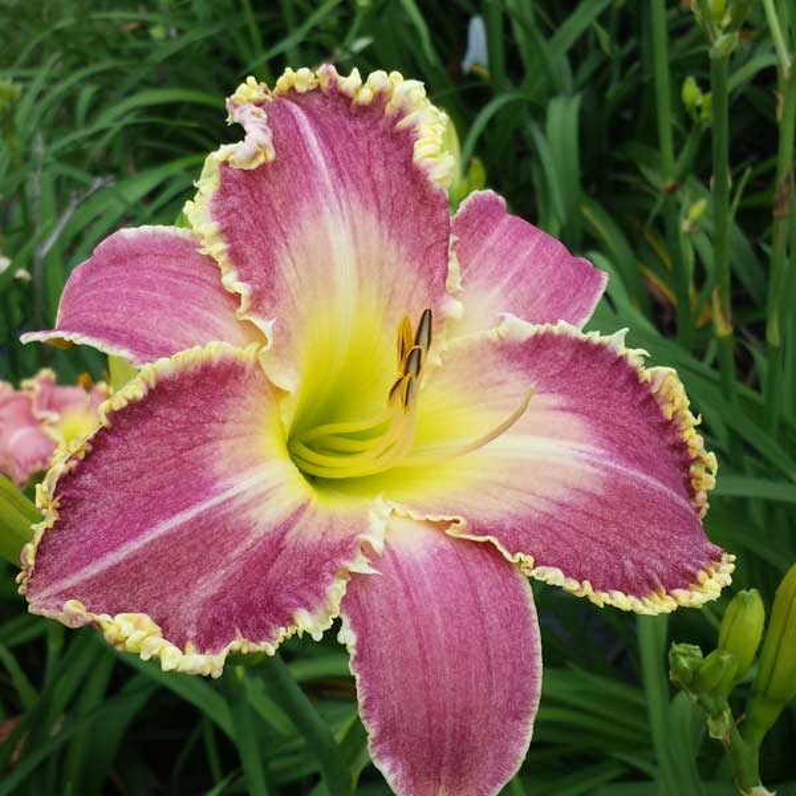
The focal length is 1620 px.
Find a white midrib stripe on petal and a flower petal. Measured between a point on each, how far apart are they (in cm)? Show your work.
White midrib stripe on petal: at (163, 528), depth: about 29.4 cm
Flower petal: at (569, 464), depth: about 33.6 cm
Gap across the image: about 7.9 cm
Depth gap = 33.6 - 29.4 = 4.2 cm
Distance = sqrt(gap across the image^2 + depth gap^2) = sqrt(7.9^2 + 4.2^2) = 8.9 cm
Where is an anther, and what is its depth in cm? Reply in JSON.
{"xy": [403, 338], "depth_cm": 33.8}
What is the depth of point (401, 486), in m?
0.343
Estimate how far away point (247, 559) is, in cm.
30.2
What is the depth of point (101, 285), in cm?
32.5
